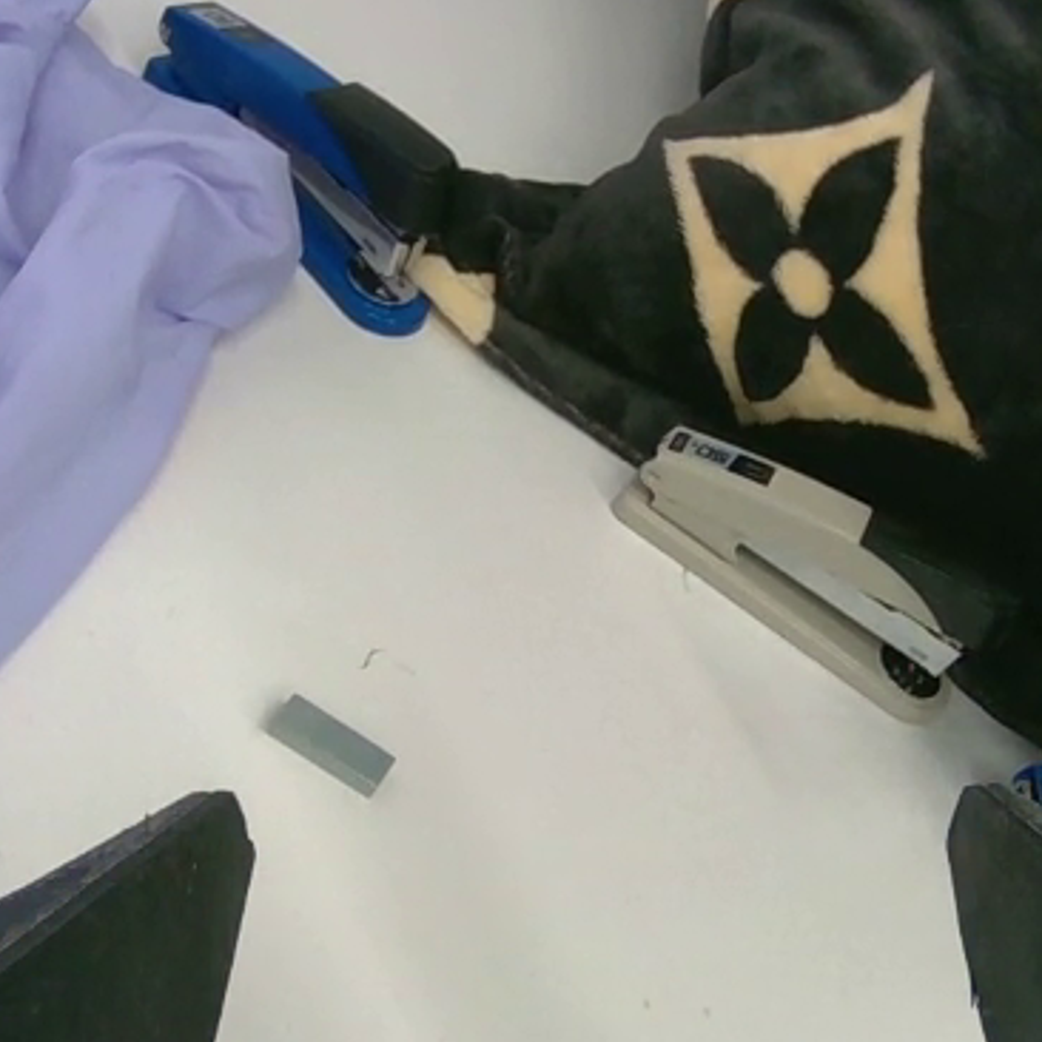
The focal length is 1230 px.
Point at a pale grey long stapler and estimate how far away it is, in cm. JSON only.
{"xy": [767, 530], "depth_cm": 45.6}
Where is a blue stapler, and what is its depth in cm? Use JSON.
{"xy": [371, 166], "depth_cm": 43.6}
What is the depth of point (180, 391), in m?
0.399
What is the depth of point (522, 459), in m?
0.469
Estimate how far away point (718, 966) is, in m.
0.389
